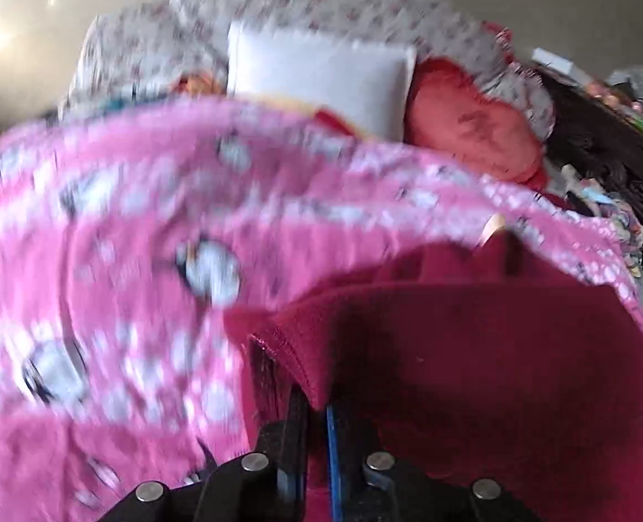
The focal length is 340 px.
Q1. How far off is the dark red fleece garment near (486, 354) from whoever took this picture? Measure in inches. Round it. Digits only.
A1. 5

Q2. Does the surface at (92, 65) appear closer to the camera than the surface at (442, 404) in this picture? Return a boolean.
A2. false

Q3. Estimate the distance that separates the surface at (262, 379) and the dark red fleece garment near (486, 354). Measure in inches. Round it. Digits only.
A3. 4

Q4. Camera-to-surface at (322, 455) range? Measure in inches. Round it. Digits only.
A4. 4

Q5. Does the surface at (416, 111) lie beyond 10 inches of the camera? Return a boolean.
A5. true

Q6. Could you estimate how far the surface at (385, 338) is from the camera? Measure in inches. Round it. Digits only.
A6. 5

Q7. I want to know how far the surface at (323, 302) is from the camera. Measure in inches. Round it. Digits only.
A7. 5

